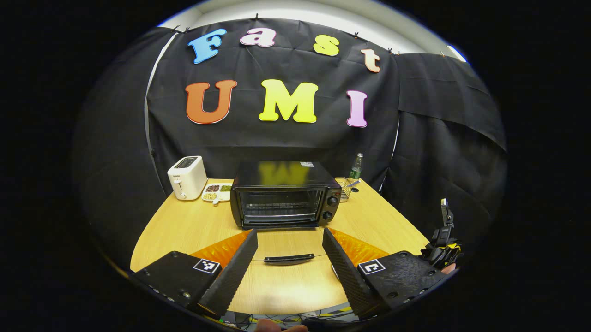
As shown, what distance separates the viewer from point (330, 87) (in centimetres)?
73.8

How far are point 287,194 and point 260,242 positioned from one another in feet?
0.75

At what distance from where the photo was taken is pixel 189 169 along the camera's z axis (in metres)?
0.48

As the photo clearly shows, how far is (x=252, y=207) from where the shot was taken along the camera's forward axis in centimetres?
46.2

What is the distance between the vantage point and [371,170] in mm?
986

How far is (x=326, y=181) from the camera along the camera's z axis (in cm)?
42.6

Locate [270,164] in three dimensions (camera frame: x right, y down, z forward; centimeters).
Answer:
(-8.4, -2.2, 52.0)

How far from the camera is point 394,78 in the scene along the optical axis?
0.69 metres

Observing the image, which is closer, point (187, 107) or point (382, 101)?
point (187, 107)

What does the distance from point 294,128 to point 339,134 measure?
281mm

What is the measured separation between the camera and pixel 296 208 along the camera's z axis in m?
0.48

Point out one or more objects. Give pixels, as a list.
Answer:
- electric oven [284,193]

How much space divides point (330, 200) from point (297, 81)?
0.73 m

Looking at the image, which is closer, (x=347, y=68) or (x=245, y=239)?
(x=245, y=239)

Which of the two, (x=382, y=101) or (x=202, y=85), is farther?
(x=382, y=101)

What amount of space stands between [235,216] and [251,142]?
0.50 meters

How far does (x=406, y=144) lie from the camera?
807 mm

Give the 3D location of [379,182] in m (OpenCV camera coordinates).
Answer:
(0.693, 0.115, 1.044)
